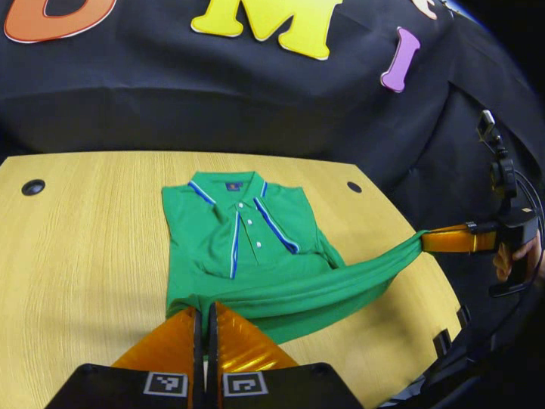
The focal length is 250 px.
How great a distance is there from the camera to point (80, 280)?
217 mm

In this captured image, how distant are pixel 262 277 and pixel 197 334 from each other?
9.54 inches

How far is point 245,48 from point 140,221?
1.474ft

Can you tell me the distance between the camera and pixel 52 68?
0.248m

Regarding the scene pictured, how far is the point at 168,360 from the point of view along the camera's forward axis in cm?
7.3

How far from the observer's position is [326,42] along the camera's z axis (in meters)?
0.462

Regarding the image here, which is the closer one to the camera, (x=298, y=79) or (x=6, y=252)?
(x=6, y=252)

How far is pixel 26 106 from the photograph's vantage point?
0.861ft

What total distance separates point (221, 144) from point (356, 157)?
482mm

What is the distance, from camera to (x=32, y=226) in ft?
0.796

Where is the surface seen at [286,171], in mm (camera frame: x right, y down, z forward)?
(37, -95, 611)

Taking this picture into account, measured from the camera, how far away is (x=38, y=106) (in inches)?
11.18

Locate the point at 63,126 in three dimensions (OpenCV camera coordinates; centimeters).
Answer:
(-43.3, -20.5, 35.1)

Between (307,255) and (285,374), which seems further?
(307,255)

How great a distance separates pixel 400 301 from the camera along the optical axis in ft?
1.278

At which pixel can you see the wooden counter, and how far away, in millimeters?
[61,275], 209 millimeters

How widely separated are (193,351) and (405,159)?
3.087 feet

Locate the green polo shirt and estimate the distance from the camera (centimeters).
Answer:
(250,252), 37.1 centimeters

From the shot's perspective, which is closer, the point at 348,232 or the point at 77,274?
the point at 77,274
